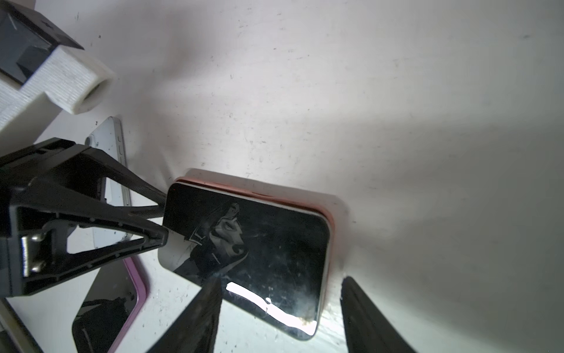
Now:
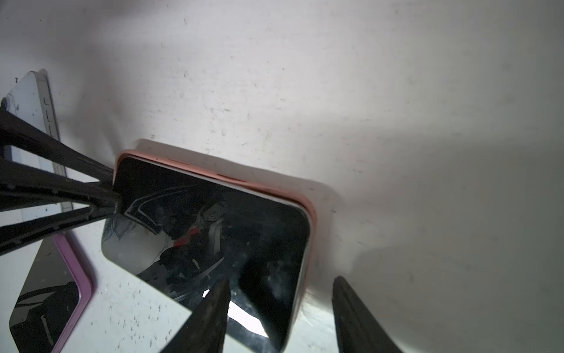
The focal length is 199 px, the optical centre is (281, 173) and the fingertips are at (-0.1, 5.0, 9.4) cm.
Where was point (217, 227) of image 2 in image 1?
[254, 236]
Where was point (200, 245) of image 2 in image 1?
[240, 251]
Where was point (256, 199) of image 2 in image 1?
[284, 211]
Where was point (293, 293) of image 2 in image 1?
[319, 285]
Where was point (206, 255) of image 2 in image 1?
[246, 259]
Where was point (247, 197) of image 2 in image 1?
[276, 210]
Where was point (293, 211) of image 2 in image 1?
[314, 218]
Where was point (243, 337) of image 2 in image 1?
[281, 324]
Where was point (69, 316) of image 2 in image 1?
[126, 318]
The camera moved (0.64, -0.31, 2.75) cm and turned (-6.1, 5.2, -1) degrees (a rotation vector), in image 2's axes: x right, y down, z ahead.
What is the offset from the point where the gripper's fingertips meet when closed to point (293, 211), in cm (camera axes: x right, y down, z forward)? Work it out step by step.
Match in image 1: (314, 218)
Lens distortion: small, but non-square pixels can throw off triangulation
Estimated depth ≈ 9.9 cm
Right of the camera = (x − centre x) × depth ÷ focal length = (293 − 281) × 9.9 ÷ 199 = 0.6 cm
Down from the camera = (y − centre y) × depth ÷ focal length = (211 − 173) × 9.9 ÷ 199 = 1.9 cm
Offset = (right, down, depth) − fingertips = (0.6, 1.9, 9.9) − (-0.1, 5.0, 9.4) = (0.7, -3.1, 0.5) cm
Between the fingers? no
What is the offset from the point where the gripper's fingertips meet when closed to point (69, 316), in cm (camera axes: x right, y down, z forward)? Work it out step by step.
Match in image 1: (126, 318)
Lens distortion: small
With the camera's turn undone = (126, 318) rotated by (6.1, -5.2, 1) degrees = (105, 294)
Parallax in x = 105 − 69 = 36 px
Pixels from centre = 105 − 281 = -176 px
Depth = (focal length × move right − pixels from centre × move ahead) ÷ parallax = (199 × 0.64 − (-176) × 2.75) ÷ 36 = (127.36 − (-484)) ÷ 36 = 611.36 ÷ 36 = 17.0 cm
Right of the camera ≈ -18.2 cm
Down from the camera ≈ 11.5 cm
Offset = (right, down, depth) − fingertips = (-18.2, 11.5, 17.0) − (-0.1, 5.0, 9.4) = (-18.1, 6.5, 7.6) cm
Between the fingers? no
